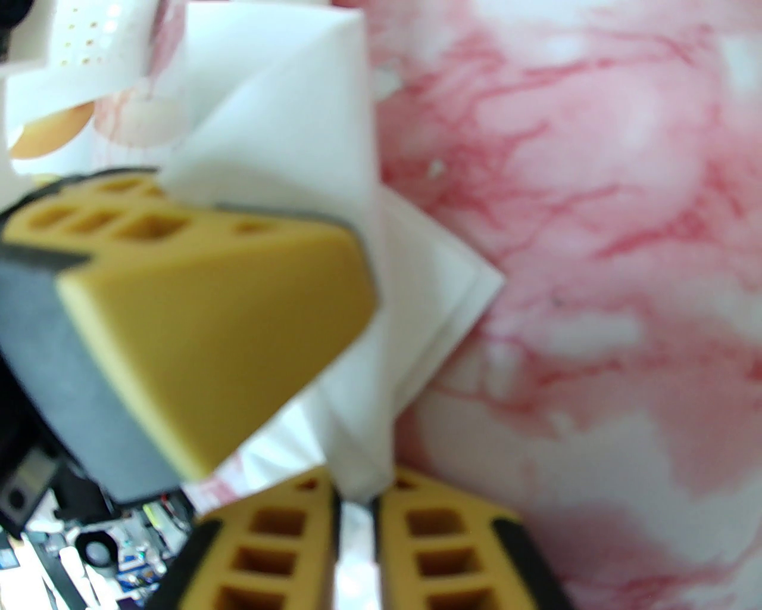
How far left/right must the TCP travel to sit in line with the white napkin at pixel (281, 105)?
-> 0.5 in left
